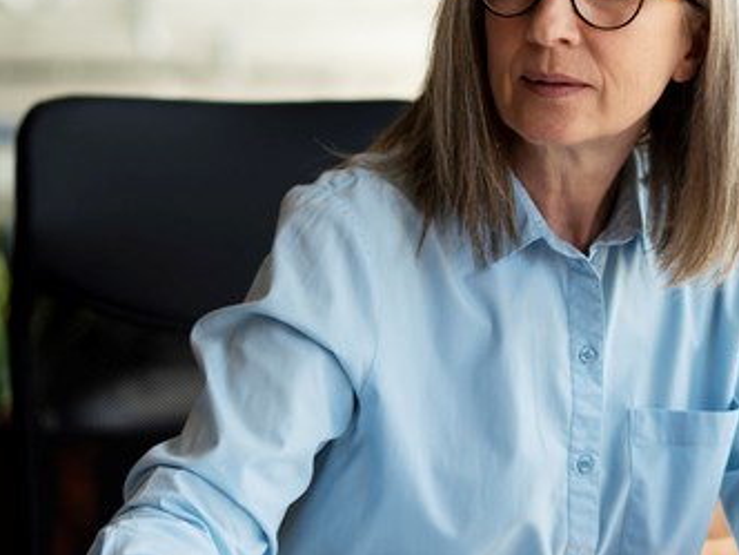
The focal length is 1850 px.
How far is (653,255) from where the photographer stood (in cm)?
157

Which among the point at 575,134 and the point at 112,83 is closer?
the point at 575,134

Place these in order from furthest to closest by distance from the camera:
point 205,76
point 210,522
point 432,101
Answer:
1. point 205,76
2. point 432,101
3. point 210,522

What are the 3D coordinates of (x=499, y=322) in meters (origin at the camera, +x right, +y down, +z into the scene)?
(0.11, 0.04, 1.51)

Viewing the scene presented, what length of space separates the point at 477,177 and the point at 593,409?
212 millimetres

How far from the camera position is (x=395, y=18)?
53.4 feet

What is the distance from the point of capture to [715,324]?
1589 mm

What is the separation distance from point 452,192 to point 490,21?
145mm

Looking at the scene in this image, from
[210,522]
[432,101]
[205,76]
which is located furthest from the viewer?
[205,76]

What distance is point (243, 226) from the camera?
1.80m

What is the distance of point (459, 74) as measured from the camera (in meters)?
1.55

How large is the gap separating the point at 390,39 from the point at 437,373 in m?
15.2

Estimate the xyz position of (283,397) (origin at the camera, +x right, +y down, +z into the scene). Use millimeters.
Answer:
(-65, 92, 1409)

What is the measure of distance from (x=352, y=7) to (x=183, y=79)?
162 centimetres

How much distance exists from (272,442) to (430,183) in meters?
0.29

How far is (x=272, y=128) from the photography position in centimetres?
184

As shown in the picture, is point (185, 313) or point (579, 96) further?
point (185, 313)

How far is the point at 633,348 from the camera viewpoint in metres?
1.55

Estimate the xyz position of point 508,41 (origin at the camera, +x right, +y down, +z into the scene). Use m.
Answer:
(0.11, -0.19, 1.49)

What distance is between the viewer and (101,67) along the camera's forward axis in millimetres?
16488

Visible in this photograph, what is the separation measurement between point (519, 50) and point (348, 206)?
0.62 ft

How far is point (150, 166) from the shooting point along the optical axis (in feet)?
5.91

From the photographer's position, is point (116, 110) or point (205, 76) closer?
point (116, 110)
